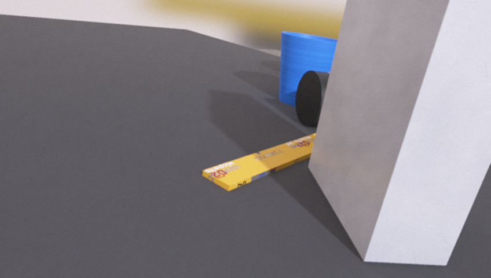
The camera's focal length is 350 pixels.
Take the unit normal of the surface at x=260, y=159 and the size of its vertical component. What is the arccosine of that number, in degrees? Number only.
0

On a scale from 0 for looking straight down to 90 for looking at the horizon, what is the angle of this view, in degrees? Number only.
69

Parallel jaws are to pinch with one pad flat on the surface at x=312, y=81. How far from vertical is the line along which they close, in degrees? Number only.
90

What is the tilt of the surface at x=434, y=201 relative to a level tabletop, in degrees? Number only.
90

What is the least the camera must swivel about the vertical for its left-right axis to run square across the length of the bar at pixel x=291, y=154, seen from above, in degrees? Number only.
38

